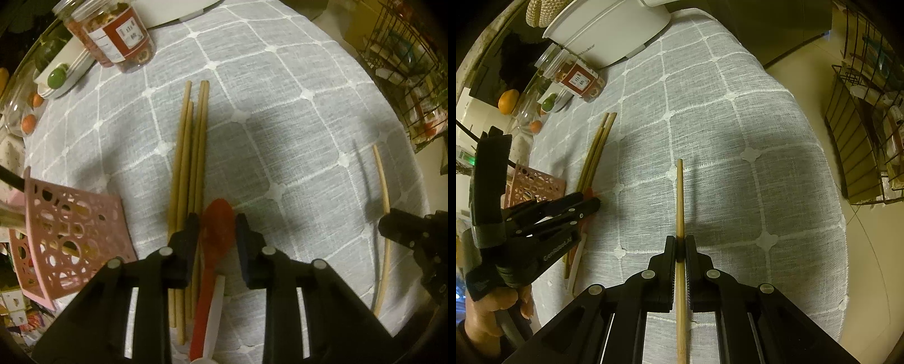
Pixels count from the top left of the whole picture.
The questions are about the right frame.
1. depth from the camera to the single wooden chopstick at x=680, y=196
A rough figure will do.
14 cm, roughly.
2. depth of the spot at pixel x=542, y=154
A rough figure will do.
31 cm, roughly.
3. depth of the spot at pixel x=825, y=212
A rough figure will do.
10 cm, roughly.
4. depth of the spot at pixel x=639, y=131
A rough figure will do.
19 cm, roughly.
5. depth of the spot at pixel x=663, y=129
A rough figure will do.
17 cm, roughly.
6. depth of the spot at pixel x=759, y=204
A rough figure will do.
12 cm, roughly.
